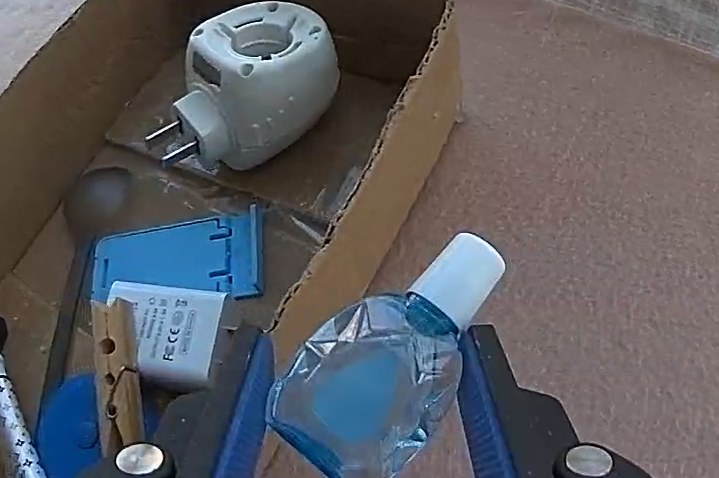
Query: Someone told to hand over the left one of the blue bottle at pixel (373, 385) and the white charger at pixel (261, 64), as seen in this photo, gives the blue bottle at pixel (373, 385). Was that wrong?
[A] yes [B] no
Result: A
Query: With depth measured from the camera, does `depth(the blue bottle at pixel (373, 385)) < depth(the white charger)` hold?
[A] yes [B] no
Result: A
Query: Which direction, right or left from the camera's perspective, does the blue bottle at pixel (373, 385) travel if someone pushes it directly away from the white charger?
[A] left [B] right
Result: B
Query: If a ripple spread out evenly in all directions from the camera, which object would it pass first, the blue bottle at pixel (373, 385) or the white charger?
[A] the white charger [B] the blue bottle
Result: B
